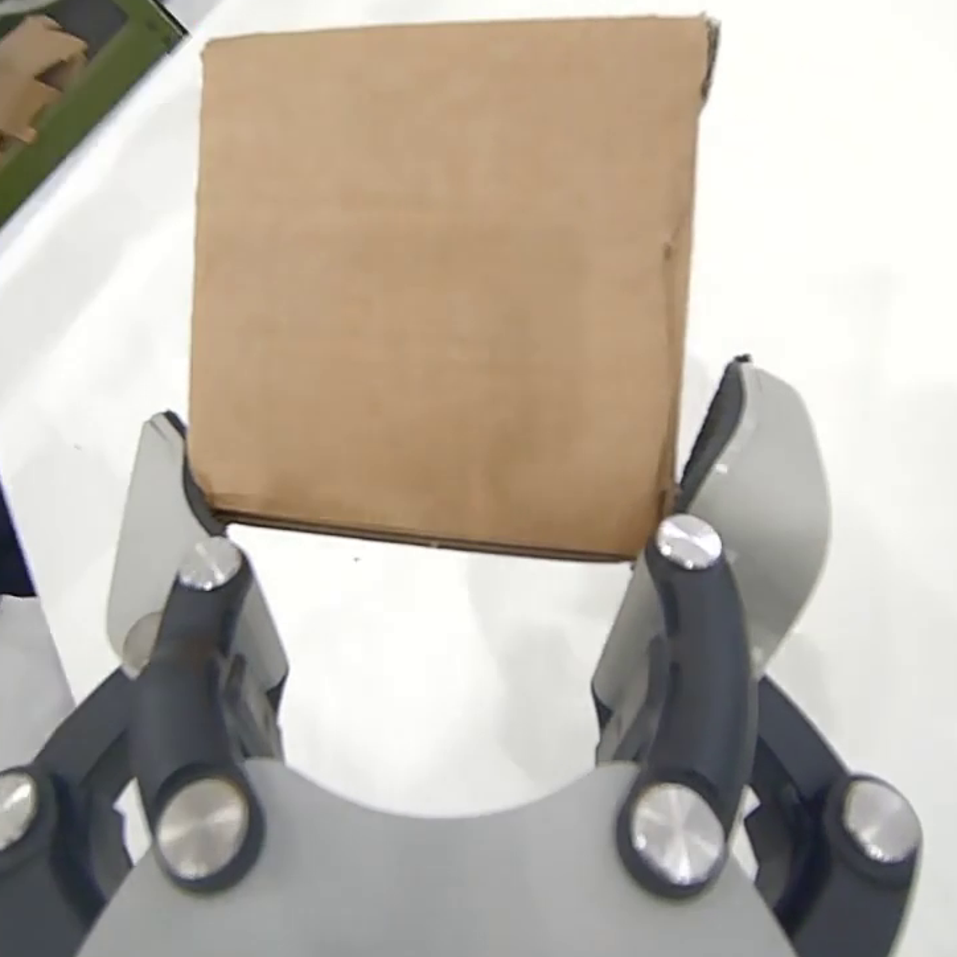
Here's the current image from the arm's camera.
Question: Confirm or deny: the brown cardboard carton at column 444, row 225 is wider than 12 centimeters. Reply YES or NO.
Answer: NO

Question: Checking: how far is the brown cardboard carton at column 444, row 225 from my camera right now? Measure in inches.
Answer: I'd estimate 3.7 inches.

